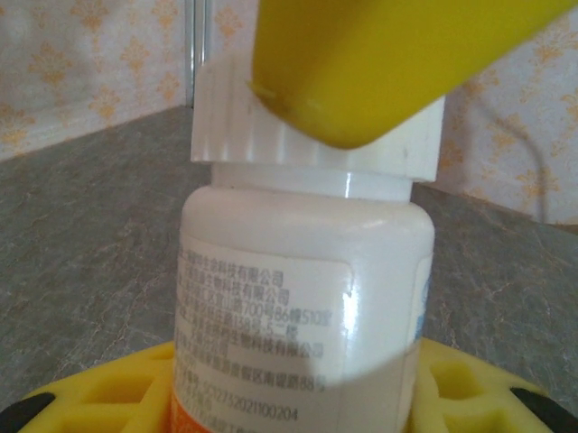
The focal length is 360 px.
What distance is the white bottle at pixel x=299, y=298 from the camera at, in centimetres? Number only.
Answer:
5.3
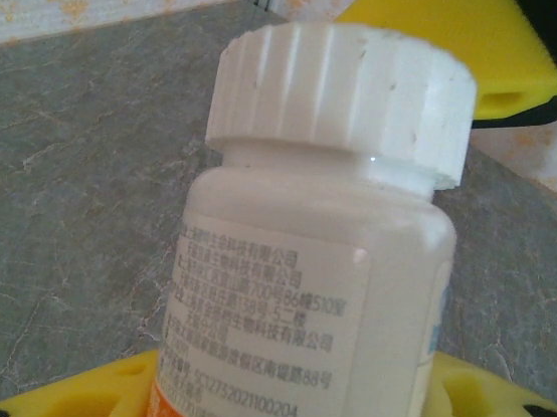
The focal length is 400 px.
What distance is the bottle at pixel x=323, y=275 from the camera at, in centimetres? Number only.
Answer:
5.1
